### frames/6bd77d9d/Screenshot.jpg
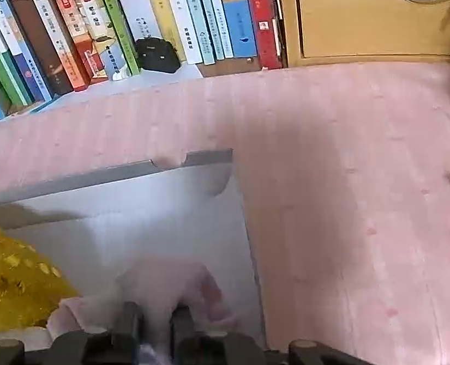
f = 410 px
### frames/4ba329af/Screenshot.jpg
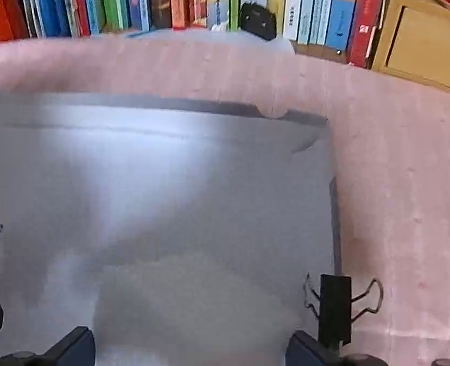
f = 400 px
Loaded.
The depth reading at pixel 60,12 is 38 centimeters.
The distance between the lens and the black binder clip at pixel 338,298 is 17 centimeters.
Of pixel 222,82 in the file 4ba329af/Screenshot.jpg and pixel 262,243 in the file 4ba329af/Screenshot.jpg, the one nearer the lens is pixel 262,243 in the file 4ba329af/Screenshot.jpg.
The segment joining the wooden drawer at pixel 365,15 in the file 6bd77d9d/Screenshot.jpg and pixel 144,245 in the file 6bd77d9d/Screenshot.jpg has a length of 25 centimeters.
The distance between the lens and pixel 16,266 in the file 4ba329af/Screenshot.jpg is 21 centimeters.
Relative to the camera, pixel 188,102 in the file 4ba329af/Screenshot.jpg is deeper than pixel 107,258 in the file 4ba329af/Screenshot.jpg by 5 centimeters.
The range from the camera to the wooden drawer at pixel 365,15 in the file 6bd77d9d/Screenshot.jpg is 30 centimeters.
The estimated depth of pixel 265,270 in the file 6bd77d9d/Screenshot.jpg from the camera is 21 centimeters.
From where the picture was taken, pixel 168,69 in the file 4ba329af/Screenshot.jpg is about 35 centimeters away.
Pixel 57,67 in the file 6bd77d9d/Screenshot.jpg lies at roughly 36 centimeters from the camera.
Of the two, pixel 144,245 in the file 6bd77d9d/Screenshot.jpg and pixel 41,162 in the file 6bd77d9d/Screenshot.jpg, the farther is pixel 41,162 in the file 6bd77d9d/Screenshot.jpg.
